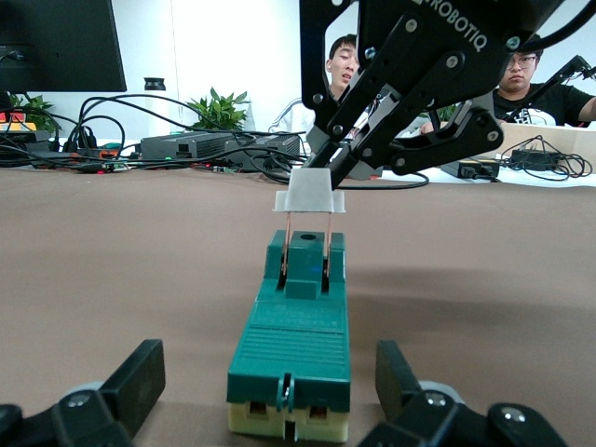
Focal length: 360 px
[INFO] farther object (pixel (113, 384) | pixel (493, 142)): pixel (493, 142)
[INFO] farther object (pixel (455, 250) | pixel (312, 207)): pixel (455, 250)
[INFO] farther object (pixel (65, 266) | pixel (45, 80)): pixel (45, 80)
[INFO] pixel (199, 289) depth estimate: 24.3 cm
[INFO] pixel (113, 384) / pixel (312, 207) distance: 10.6 cm
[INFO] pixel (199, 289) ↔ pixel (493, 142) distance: 20.1 cm
